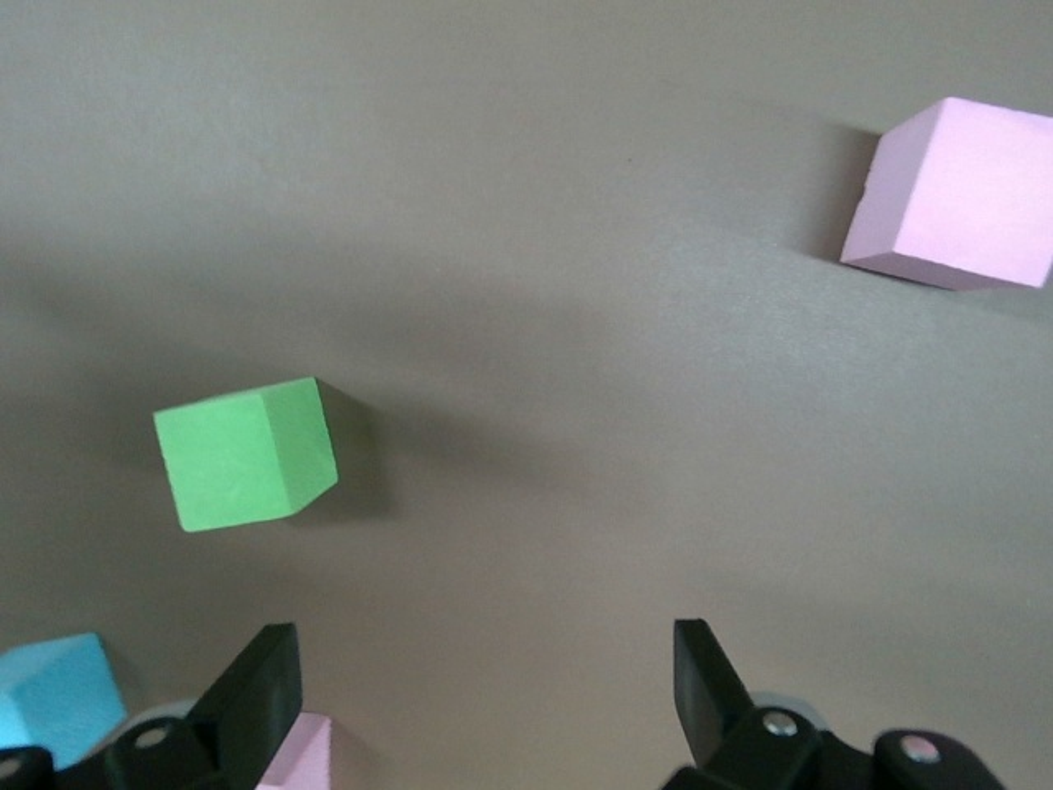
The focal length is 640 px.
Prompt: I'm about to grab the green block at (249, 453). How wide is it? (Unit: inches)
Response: 3.2 inches

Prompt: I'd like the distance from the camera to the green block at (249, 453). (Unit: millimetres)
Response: 295 millimetres

